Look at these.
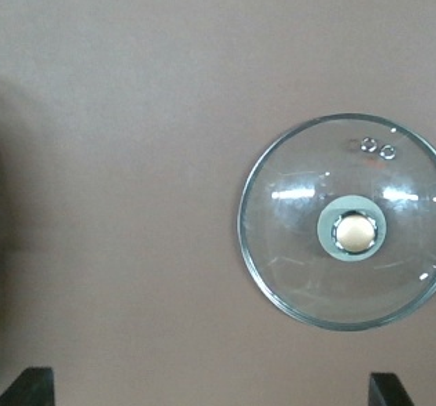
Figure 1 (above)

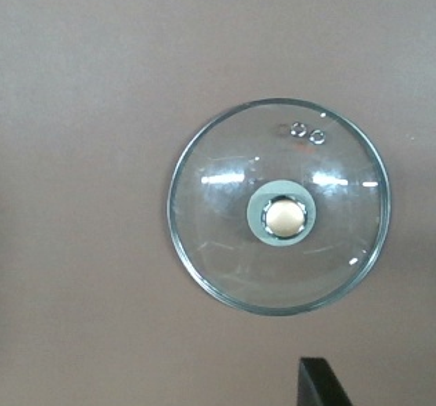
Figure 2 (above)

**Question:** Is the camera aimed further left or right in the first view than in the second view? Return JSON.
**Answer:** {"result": "left"}

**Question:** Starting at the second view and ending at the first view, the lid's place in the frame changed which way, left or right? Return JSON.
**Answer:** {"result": "right"}

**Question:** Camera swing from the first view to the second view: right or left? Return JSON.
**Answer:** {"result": "right"}

